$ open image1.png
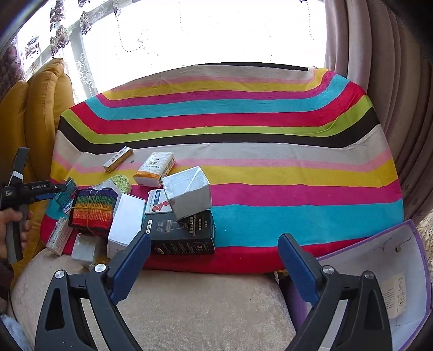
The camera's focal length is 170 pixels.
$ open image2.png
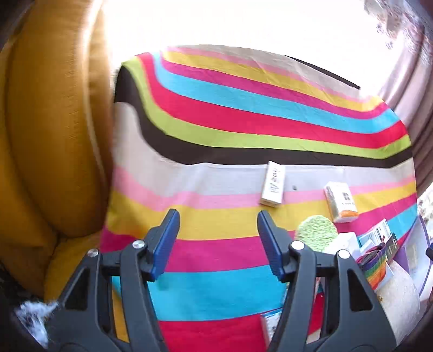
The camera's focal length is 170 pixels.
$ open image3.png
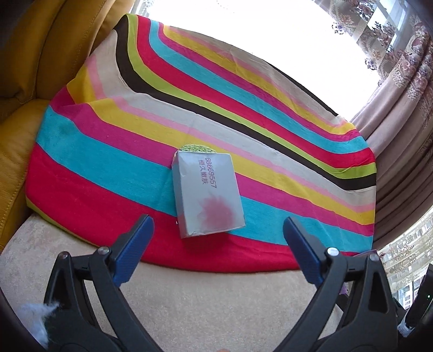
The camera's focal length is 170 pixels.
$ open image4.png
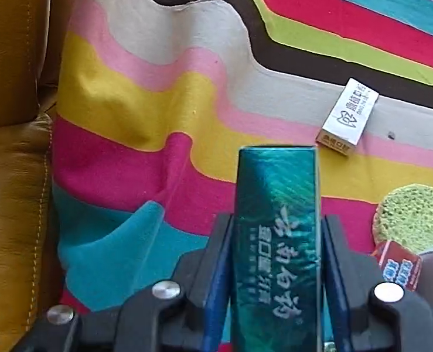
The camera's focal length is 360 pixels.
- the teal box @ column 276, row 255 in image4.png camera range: 10.1 cm
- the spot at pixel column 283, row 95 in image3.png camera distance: 52.2 cm
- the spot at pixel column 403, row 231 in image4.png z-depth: 20.2 cm
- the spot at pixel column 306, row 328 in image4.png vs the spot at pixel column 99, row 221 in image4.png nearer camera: The spot at pixel column 306, row 328 in image4.png
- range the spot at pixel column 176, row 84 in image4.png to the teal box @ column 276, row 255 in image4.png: 17.0 cm
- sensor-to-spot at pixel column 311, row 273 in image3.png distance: 6.4 cm
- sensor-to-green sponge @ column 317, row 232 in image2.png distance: 18.6 cm
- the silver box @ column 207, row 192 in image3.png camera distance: 16.2 cm
